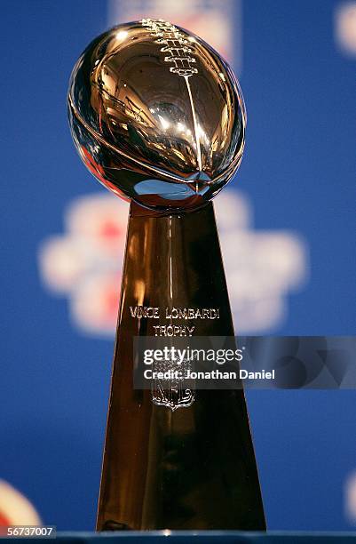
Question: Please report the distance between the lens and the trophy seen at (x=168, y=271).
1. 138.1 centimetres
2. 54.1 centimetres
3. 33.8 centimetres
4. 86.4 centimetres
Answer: 1

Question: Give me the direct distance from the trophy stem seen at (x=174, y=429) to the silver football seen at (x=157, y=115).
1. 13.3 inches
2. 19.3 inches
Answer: 1

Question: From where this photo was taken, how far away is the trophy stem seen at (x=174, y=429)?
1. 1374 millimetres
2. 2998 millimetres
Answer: 1

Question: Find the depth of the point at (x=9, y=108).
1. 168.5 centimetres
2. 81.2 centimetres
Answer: 1

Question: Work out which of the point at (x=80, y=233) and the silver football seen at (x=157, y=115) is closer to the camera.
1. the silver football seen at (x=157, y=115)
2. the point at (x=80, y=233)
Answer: 1

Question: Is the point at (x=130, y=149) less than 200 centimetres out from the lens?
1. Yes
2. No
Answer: 1

